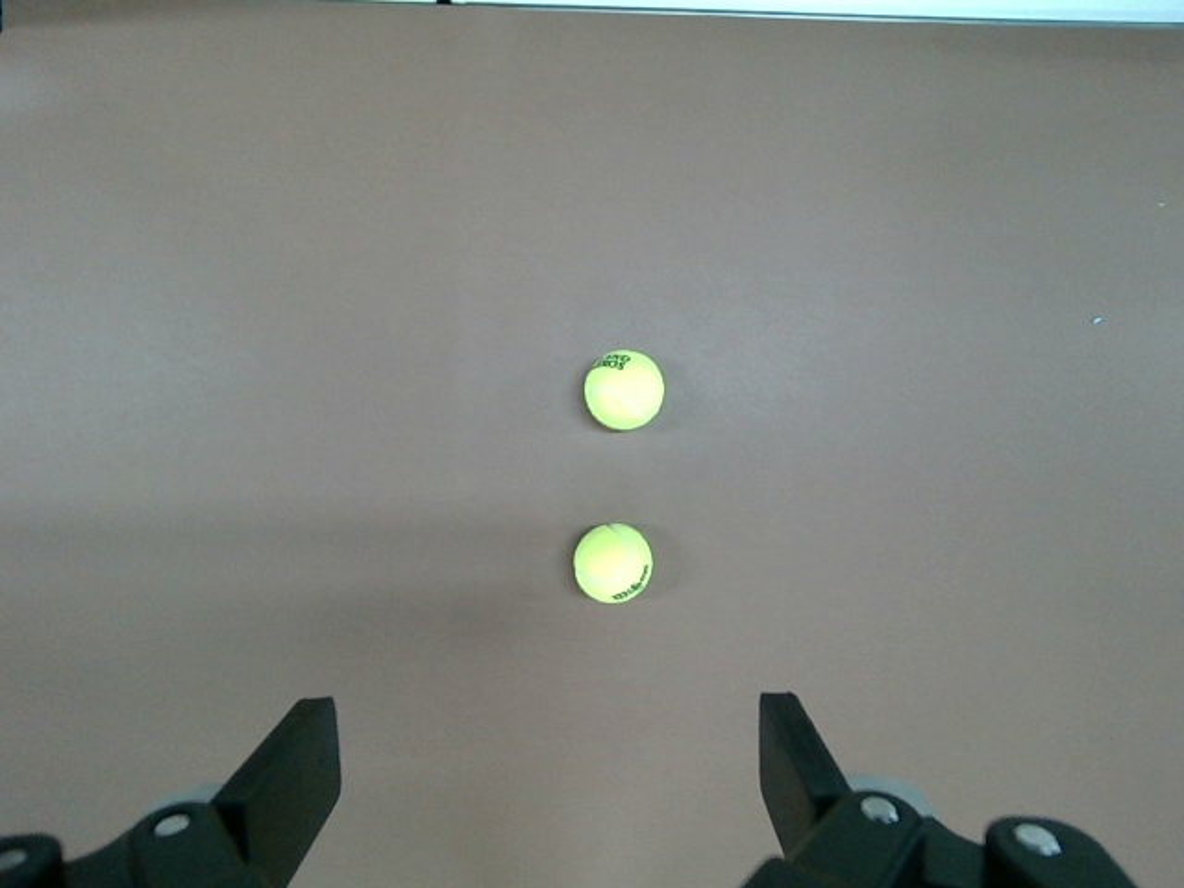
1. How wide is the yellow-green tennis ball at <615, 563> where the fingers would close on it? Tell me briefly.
The physical width of the yellow-green tennis ball at <615, 563> comes out to 6.6 centimetres.
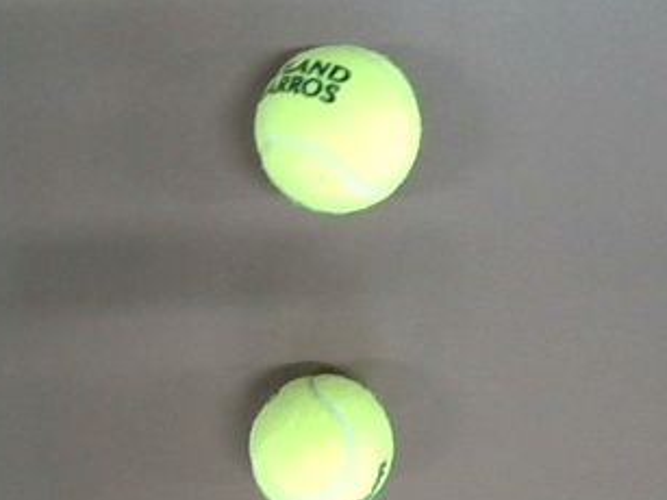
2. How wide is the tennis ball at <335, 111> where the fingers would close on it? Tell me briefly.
The physical width of the tennis ball at <335, 111> comes out to 6.5 centimetres.
